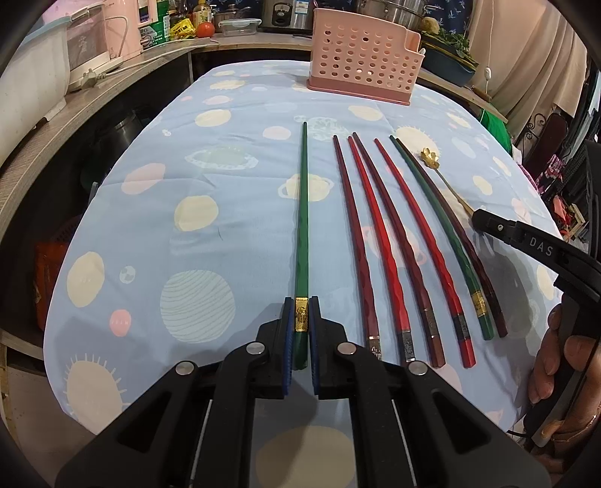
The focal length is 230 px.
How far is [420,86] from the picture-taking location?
45.6cm

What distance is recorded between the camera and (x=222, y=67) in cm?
40.0

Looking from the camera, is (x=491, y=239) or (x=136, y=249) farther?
(x=491, y=239)

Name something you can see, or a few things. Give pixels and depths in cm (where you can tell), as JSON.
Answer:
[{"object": "green chopstick", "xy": [304, 210], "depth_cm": 16.7}, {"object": "wooden counter", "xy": [94, 97]}]

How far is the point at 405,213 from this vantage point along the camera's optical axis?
0.178 metres

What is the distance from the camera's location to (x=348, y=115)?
0.265m

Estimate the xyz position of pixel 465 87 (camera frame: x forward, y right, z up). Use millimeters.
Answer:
(631, 712, 675)

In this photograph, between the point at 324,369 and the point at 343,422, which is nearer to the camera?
the point at 324,369

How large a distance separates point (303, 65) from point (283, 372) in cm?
56.9

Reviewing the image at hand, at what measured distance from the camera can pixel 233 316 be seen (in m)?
0.123

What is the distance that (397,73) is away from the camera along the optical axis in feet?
0.912

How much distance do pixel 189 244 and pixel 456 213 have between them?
23.2cm

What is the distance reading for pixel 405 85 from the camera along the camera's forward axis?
298mm

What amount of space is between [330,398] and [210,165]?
0.646 feet

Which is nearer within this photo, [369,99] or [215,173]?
[215,173]

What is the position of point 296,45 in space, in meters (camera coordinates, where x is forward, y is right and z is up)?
(0.448, -0.012, 0.529)

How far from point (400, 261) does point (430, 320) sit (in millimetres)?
47

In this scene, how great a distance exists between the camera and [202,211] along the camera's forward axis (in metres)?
0.160
